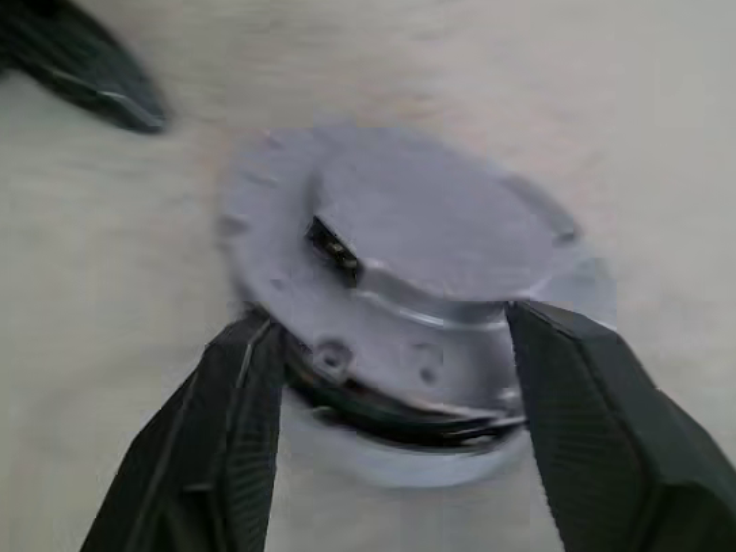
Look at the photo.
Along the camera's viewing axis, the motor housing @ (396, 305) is 10.4 centimeters out.
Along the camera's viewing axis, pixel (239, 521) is 6.5 centimeters out.
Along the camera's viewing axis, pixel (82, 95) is 20.1 centimeters out.
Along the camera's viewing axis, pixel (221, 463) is 6.0 centimeters out.
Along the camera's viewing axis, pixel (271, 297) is 9.9 centimeters out.
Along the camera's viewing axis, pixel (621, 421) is 6.4 centimeters out.
